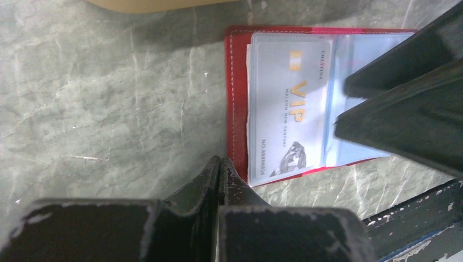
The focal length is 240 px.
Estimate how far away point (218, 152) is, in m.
0.151
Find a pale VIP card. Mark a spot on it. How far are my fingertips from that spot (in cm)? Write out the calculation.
Where the fingertips would meet: at (221, 160), depth ≈ 14.9 cm
Pale VIP card: at (291, 63), depth ≈ 14.3 cm
Ahead = object depth - fingertip depth = 14.3 - 14.9 = -0.6 cm
Right of the fingertips ≈ 4.3 cm
Down from the fingertips ≈ -6.0 cm
Total distance = √(ahead² + right² + down²) = √((-0.6)² + 4.3² + (-6.0)²) = 7.4 cm
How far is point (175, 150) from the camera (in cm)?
14.1
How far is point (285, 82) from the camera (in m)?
0.145
